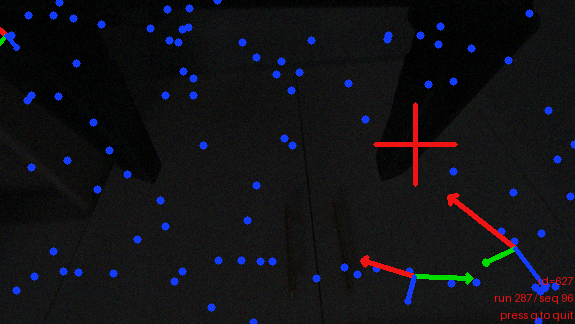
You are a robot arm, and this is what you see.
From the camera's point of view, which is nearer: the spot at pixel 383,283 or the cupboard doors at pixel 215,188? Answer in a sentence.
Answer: Between the spot at pixel 383,283 and the cupboard doors at pixel 215,188, the one that comes first in depth is the spot at pixel 383,283.
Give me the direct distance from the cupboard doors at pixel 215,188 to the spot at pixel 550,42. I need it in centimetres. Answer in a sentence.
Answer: The direct distance between the cupboard doors at pixel 215,188 and the spot at pixel 550,42 works out to 70 cm.
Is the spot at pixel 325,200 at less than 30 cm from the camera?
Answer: nope
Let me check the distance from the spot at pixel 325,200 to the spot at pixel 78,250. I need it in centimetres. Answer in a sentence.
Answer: The straight-line distance between the spot at pixel 325,200 and the spot at pixel 78,250 is 47 cm.
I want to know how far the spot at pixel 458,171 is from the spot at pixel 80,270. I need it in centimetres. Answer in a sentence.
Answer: Between the spot at pixel 458,171 and the spot at pixel 80,270, the distance is 74 cm.
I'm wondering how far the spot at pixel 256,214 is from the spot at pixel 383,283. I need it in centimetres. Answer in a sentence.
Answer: Between the spot at pixel 383,283 and the spot at pixel 256,214, the distance is 25 cm.
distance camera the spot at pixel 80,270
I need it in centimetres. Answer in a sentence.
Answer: Measured from the camera, the spot at pixel 80,270 is 51 cm away.
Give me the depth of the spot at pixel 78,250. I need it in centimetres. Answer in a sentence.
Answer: Looking through the camera, the spot at pixel 78,250 is about 53 cm away.
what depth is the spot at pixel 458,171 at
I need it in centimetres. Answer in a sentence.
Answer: In this image, the depth of the spot at pixel 458,171 is roughly 59 cm.
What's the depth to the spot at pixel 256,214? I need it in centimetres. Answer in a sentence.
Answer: From the viewpoint of this photo, the spot at pixel 256,214 is 55 cm away.
